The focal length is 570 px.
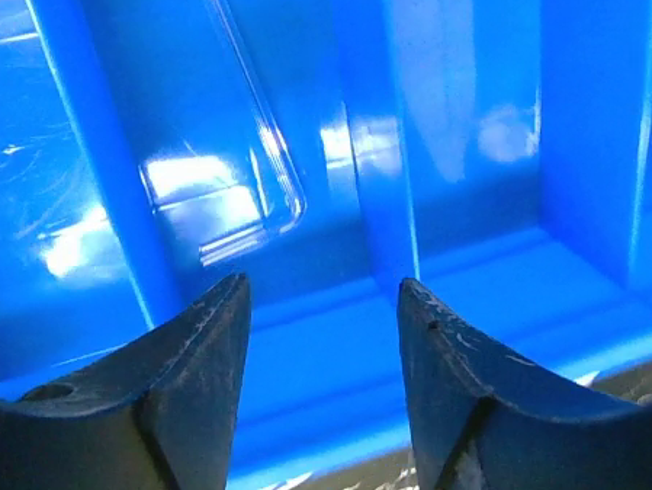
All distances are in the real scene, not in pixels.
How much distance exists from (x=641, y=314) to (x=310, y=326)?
119 millimetres

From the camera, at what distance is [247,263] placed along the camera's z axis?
0.23 meters

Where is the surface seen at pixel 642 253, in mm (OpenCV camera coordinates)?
(127, 3, 225)

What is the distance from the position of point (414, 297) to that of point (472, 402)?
0.05m

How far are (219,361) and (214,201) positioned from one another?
4.38 inches

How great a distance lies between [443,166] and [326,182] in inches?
1.97

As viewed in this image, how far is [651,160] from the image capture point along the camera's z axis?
0.26m

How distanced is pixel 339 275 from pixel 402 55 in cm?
9.2

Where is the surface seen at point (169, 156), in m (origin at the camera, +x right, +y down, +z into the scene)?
(-0.056, -0.032, 0.201)

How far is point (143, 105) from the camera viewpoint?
0.625 feet

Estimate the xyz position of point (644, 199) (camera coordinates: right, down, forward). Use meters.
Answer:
(0.147, -0.021, 0.258)

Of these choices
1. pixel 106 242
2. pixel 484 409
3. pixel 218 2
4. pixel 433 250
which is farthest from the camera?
pixel 433 250

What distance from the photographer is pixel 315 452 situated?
0.568 feet

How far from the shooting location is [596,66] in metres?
0.19

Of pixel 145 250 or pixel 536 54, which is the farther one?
pixel 536 54

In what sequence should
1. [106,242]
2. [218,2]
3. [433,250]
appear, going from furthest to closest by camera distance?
[433,250] → [106,242] → [218,2]

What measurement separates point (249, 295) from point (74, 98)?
0.07 meters

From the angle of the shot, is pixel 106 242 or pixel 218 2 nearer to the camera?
pixel 218 2

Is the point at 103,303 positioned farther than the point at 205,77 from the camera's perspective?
Yes

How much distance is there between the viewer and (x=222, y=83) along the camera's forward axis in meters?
0.19

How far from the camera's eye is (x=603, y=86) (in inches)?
7.44

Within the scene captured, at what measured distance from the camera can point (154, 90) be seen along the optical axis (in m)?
0.19

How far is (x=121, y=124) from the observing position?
0.19 m
